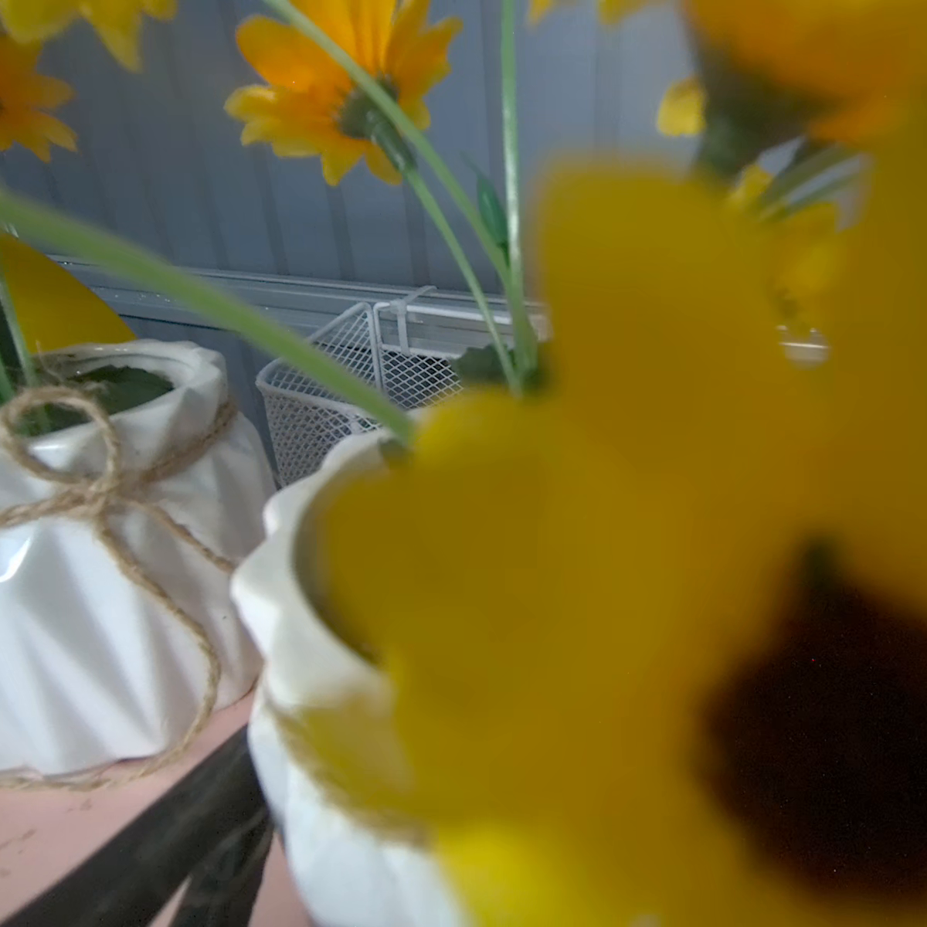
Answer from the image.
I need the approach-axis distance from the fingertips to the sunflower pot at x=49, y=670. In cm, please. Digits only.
2.2
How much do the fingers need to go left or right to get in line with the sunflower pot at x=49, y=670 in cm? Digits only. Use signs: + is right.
-11.2
